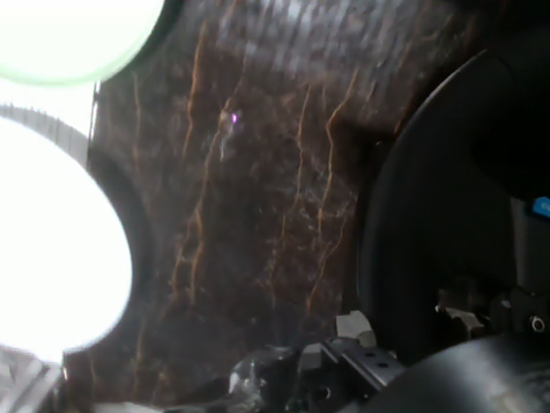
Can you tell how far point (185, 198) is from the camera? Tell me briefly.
About 41 centimeters.
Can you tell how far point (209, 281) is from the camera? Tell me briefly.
About 45 centimeters.
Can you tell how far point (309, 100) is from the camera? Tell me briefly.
About 37 centimeters.
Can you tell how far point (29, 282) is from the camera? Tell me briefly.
About 46 centimeters.
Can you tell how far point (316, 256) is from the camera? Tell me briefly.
About 42 centimeters.
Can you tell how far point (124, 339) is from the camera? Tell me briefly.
About 49 centimeters.
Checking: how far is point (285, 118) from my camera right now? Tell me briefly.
Maybe 37 centimeters.
